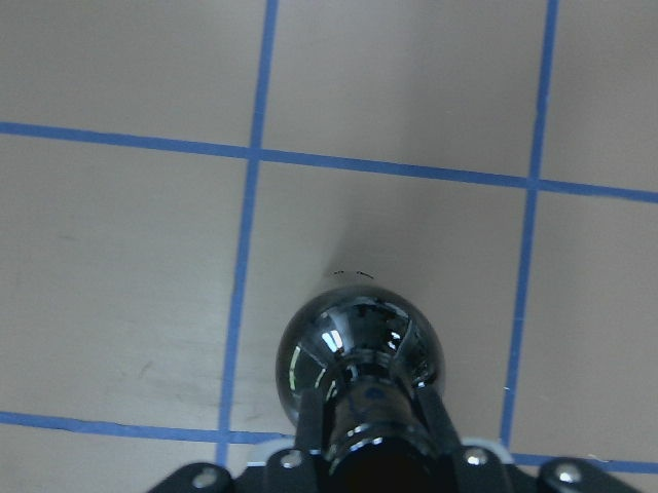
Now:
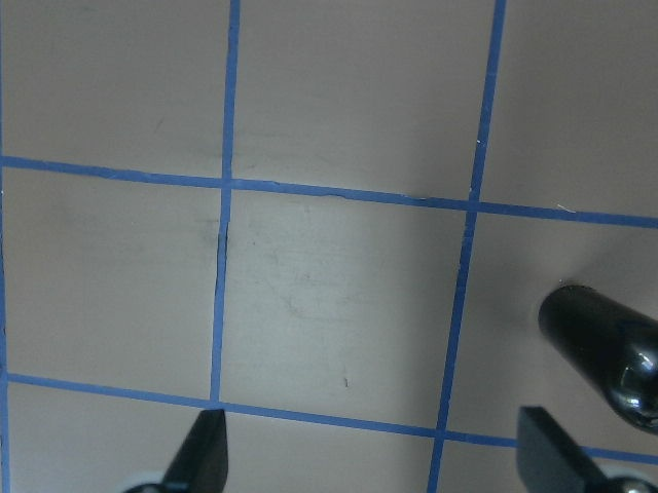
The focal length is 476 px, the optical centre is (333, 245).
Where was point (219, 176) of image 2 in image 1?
[214, 428]
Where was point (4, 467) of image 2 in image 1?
out of view
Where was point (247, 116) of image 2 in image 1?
[251, 360]
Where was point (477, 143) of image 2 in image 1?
[505, 390]
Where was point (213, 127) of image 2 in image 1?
[210, 373]
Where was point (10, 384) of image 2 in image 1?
out of view
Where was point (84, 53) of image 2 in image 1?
[57, 287]
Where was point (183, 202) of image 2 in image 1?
[169, 460]
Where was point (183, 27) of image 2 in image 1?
[181, 261]
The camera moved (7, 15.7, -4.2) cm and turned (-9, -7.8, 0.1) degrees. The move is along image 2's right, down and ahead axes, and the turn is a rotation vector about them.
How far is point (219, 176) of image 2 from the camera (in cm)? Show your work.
Same point in image 1: (214, 428)
Lens distortion: small
Without the rotation = (214, 428) rotated by (9, 7.8, -0.1) degrees = (285, 343)
Disparity in y = 343 - 176 = 167 px
Pixels from centre = 343 - 245 = 98 px
Depth = (focal length * move down - pixels from centre * move ahead) / disparity = (476 * 15.7 - 98 * (-4.2)) / 167 = (7473.2 - (-411.6)) / 167 = 7884.8 / 167 = 47.2 cm
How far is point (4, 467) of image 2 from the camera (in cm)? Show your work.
Same point in image 1: out of view, so can't triangulate
Depth by eye ~ 54.4 cm
